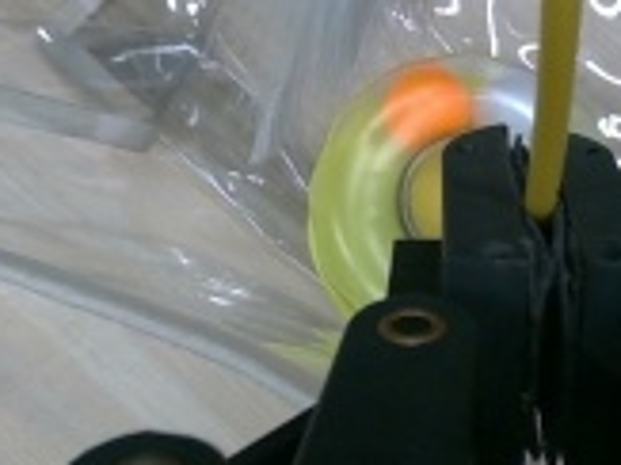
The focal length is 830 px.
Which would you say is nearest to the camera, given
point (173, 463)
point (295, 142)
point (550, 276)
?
point (173, 463)

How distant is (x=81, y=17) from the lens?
32.4 centimetres

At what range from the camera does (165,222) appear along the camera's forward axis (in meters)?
0.33

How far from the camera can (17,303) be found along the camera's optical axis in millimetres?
332

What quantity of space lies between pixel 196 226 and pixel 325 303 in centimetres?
5.7

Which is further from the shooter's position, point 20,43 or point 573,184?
point 20,43

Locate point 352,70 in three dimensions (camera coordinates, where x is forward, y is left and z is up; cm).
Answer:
(31.8, -1.7, 6.3)

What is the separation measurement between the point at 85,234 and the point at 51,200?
0.02m

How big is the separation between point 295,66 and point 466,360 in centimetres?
26.2

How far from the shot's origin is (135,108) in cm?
32.4

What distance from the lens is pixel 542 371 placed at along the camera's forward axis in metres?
0.09

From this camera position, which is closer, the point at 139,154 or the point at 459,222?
the point at 459,222

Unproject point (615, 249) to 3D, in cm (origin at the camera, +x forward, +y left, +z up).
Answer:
(7.9, -3.0, -0.2)

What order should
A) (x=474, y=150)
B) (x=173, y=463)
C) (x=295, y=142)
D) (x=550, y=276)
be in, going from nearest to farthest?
(x=173, y=463)
(x=550, y=276)
(x=474, y=150)
(x=295, y=142)

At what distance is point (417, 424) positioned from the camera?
62mm

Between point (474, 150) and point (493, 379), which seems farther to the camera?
point (474, 150)

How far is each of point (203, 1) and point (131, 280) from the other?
10.8cm

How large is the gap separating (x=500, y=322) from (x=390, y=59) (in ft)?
0.81

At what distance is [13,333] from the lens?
33.2 centimetres

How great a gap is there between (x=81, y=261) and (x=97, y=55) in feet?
0.25

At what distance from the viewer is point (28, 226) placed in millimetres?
330

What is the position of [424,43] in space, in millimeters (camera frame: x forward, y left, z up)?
(315, -45, 73)

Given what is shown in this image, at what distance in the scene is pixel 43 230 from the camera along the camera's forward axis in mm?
330
